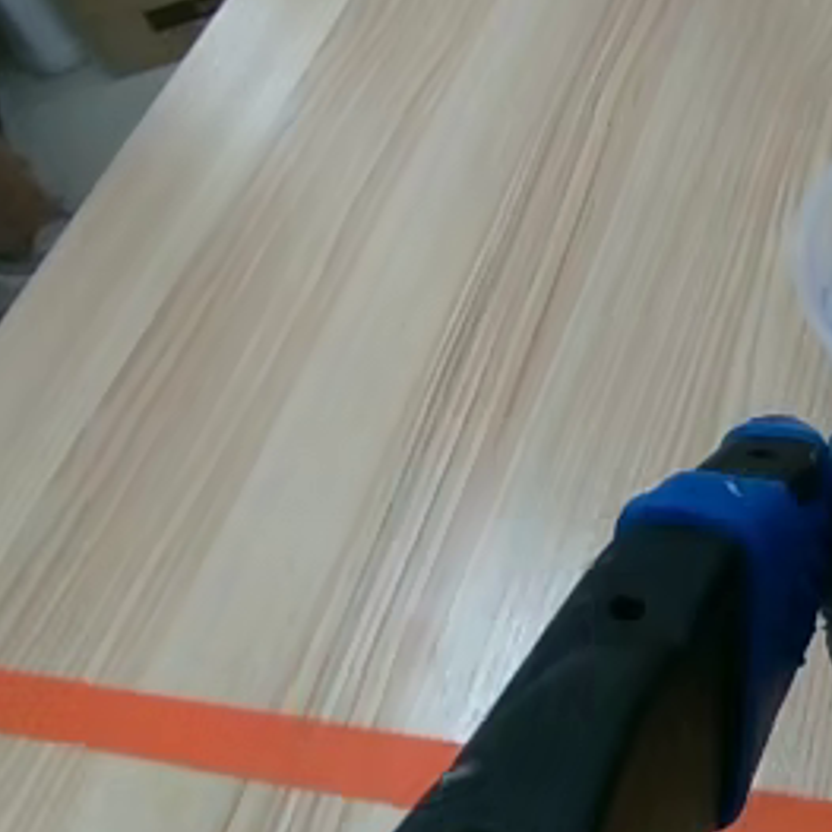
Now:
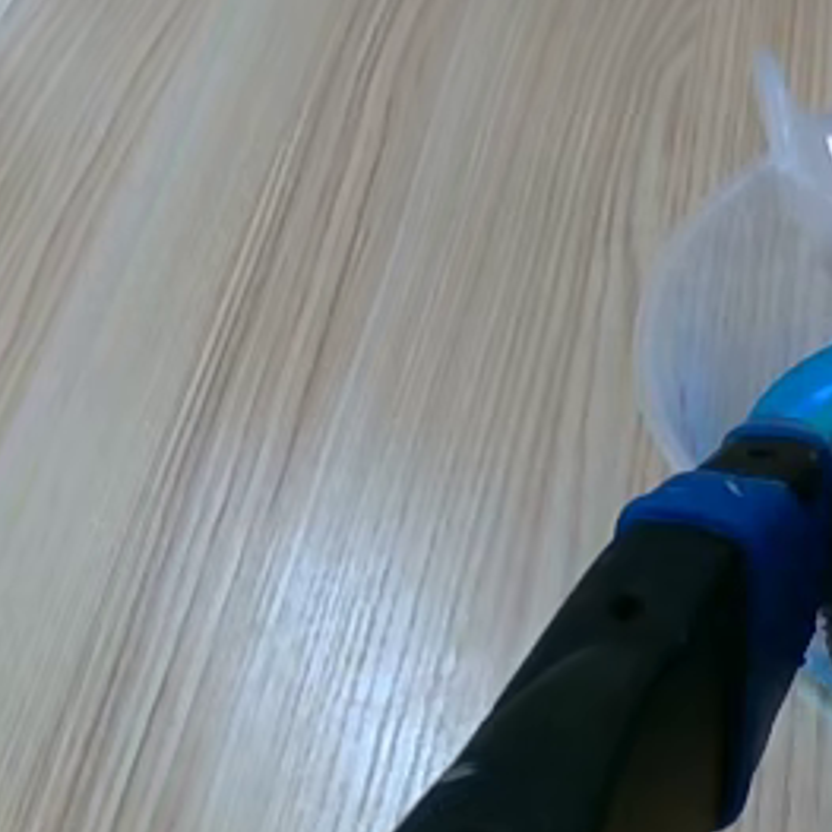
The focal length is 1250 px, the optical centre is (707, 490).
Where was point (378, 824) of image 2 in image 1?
hidden
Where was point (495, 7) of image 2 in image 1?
[697, 50]
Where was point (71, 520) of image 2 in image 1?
[354, 420]
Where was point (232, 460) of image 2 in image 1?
[477, 380]
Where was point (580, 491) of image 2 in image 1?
[744, 407]
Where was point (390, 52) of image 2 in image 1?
[612, 83]
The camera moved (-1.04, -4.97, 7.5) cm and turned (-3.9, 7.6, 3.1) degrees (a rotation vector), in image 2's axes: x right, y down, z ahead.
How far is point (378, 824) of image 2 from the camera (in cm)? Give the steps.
Match in image 1: hidden, so can't triangulate
Depth ~ 25.7 cm
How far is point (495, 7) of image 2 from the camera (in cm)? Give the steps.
Match in image 1: (697, 50)
Lens distortion: small
Without the rotation = (697, 50) rotated by (3.9, -7.6, -3.1) degrees = (500, -48)
Shift in y = -48 - 7 = -55 px
Pixels from centre = -48 - 490 = -538 px
Depth = (focal length * move down - pixels from centre * move ahead) / shift = (1250 * (-4.97) - (-538) * 7.5) / (-55) = (-6212.5 - (-4035)) / (-55) = -2177.5 / (-55) = 39.6 cm
